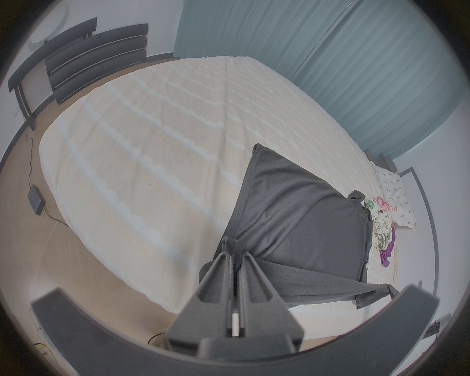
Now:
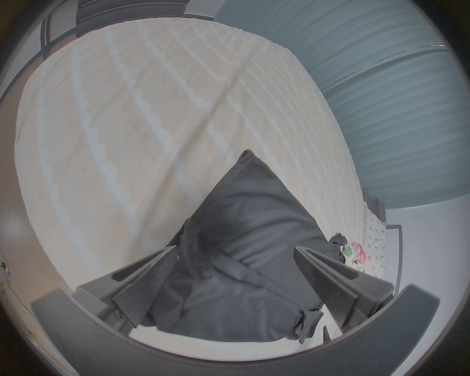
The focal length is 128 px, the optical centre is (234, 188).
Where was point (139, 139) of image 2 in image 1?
[185, 155]
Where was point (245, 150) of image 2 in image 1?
[255, 145]
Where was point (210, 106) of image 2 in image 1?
[220, 124]
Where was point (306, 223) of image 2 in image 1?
[320, 184]
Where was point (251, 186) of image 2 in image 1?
[268, 166]
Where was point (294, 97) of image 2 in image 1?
[271, 96]
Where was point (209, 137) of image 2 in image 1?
[228, 144]
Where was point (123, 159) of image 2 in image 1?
[180, 170]
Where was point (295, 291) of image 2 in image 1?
[336, 244]
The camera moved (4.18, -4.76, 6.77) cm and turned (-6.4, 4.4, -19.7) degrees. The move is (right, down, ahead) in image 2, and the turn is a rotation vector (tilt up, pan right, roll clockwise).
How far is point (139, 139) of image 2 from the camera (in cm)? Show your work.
Match in image 1: (185, 155)
Lens distortion: too large to triangulate
Depth by eye ≈ 12.6 cm
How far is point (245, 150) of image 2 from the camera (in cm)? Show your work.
Match in image 1: (255, 145)
Lens distortion: small
Without the rotation = (255, 145) rotated by (6.4, -4.4, 19.7) degrees = (262, 138)
Shift in x = 262 - 245 = 17 px
Pixels from centre = 262 - 234 = 28 px
Depth = (focal length * move right - pixels from centre * move ahead) / shift = (128 * 4.18 - 28 * 6.77) / 17 = (535.04 - 189.56) / 17 = 345.48 / 17 = 20.3 cm
